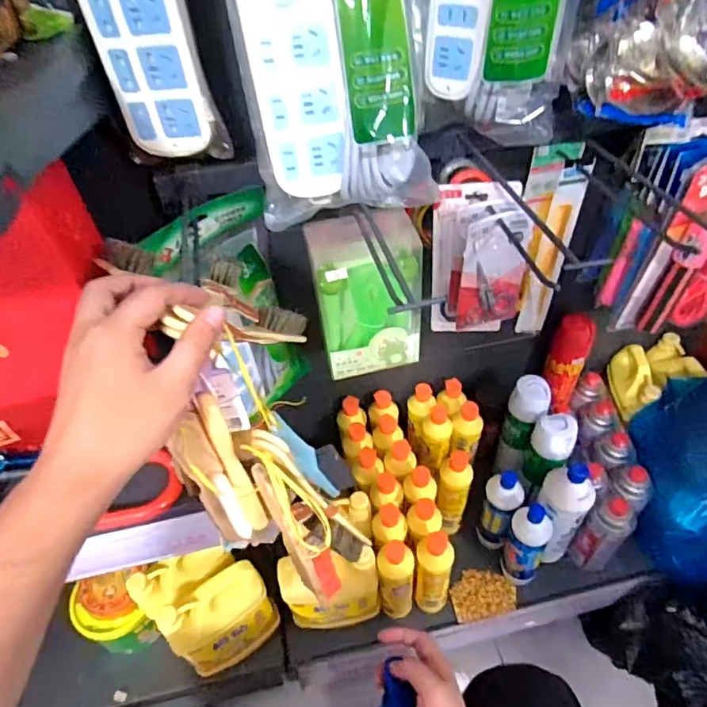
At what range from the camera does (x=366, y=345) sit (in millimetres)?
588

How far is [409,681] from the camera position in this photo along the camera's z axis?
440 mm

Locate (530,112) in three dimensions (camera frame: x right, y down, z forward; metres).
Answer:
(0.169, -0.230, 0.480)

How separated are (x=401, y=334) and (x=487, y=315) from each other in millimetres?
103

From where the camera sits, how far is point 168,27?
15.85 inches

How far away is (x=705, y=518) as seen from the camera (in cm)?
75.0

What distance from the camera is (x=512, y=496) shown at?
805 mm

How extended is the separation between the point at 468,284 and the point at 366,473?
0.39 meters

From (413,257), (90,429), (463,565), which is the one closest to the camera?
(90,429)

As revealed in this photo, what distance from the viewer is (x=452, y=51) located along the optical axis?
0.45m

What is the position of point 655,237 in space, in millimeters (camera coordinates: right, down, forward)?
(358, -138, 598)

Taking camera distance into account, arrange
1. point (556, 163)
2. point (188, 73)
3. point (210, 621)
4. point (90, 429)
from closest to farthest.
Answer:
point (90, 429) → point (188, 73) → point (556, 163) → point (210, 621)

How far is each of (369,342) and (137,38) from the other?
35.7 centimetres

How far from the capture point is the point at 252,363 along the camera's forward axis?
2.219 feet

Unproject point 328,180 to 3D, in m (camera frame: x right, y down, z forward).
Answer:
(-0.022, -0.155, 0.449)

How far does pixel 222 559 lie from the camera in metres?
0.77

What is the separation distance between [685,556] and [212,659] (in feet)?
2.43

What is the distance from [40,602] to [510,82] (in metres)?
0.51

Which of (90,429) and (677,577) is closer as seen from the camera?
(90,429)

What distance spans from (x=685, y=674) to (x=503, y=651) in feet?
1.03

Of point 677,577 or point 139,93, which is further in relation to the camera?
point 677,577

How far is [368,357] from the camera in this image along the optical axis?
598 millimetres

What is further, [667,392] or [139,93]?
[667,392]
